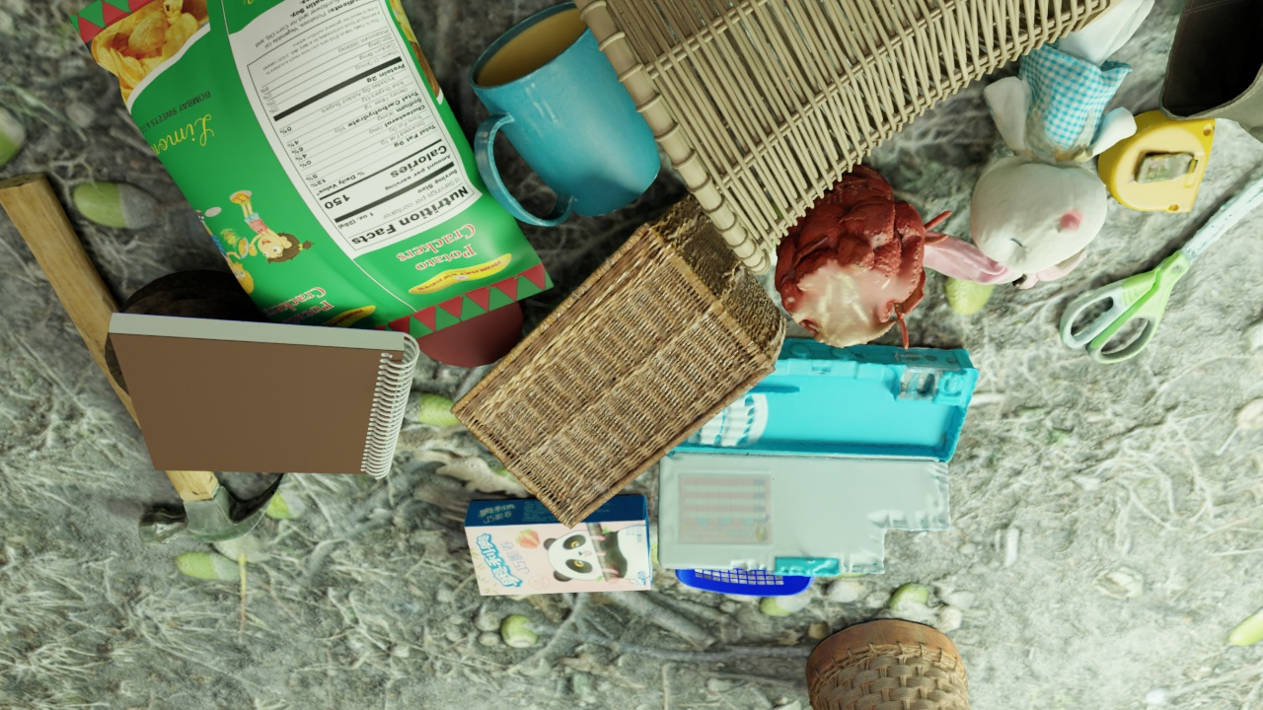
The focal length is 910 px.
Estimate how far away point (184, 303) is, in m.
0.608
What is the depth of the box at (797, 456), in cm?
68.6
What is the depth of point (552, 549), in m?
0.763
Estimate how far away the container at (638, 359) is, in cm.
58.9
